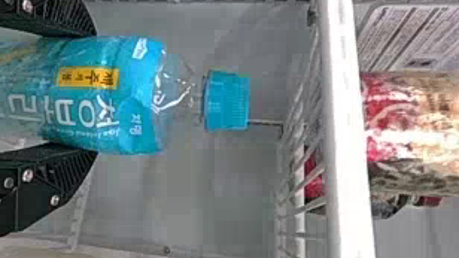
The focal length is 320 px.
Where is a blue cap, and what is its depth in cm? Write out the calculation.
Position in the image: (227, 100)
Edges: (225, 72), (225, 129)
Size in the image = 129 - 72 = 57 px
True size ≈ 3.1 cm
Distance = focal length · true size / size in the image = 320 · 3.1 / 57 = 17.4 cm
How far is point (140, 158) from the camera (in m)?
0.496
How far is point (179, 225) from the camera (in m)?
0.461
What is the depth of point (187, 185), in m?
0.476
